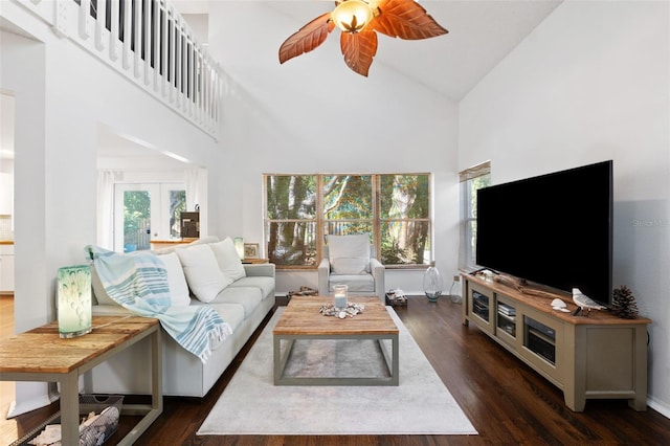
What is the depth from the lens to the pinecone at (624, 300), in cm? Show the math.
Edge pixels: (624, 285), (624, 318)
True size across the view ≈ 21.0 cm
Apparent size = 318 − 285 = 33 px
Focal length ≈ 310 px
Depth = focal length × true size / apparent size = 310 × 21.0 / 33 = 197.3 cm
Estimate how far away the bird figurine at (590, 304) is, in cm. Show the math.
Edge pixels: (572, 288), (604, 310)
True size across the view ≈ 26.4 cm
Apparent size = √((604 − 572)² + (310 − 288)²) = 39 px
Depth = focal length × true size / apparent size = 310 × 26.4 / 39 = 209.8 cm
